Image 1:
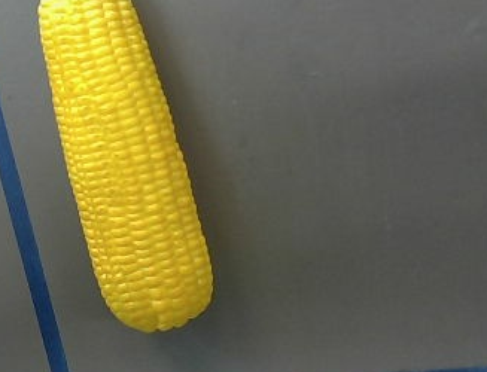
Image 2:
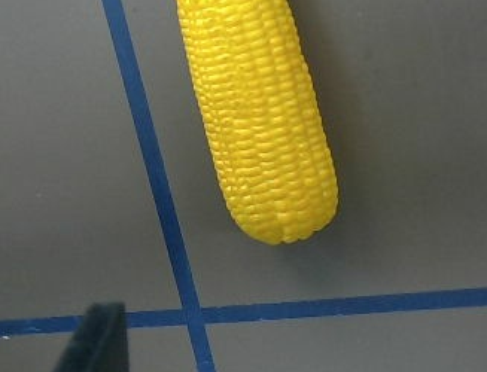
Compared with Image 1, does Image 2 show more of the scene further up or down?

Down.

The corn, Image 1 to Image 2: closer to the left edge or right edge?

Right edge.

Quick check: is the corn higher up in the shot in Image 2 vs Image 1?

Yes.

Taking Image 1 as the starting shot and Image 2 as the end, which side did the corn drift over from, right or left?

Left.

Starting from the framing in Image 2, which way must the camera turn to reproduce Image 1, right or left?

Right.

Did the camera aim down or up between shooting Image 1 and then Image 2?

Down.

